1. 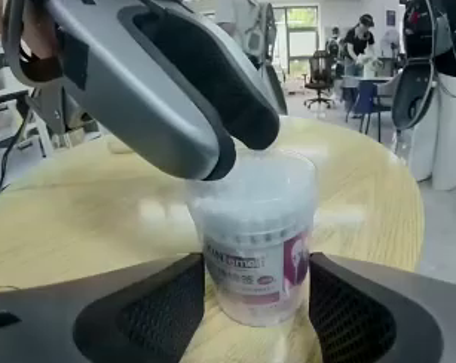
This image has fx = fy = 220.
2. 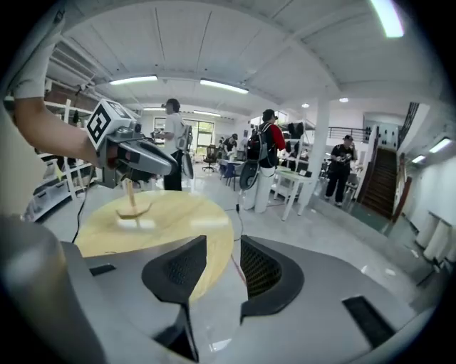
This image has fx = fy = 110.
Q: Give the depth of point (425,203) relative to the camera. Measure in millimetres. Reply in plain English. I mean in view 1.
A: Close to 1127 millimeters.
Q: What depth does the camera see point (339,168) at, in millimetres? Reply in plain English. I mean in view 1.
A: The camera is 251 millimeters from point (339,168).
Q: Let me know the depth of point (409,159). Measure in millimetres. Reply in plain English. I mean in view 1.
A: Close to 1318 millimeters.
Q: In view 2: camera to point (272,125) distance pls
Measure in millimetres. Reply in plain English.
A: Maybe 1313 millimeters.
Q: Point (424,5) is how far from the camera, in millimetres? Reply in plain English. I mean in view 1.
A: Looks like 700 millimeters.
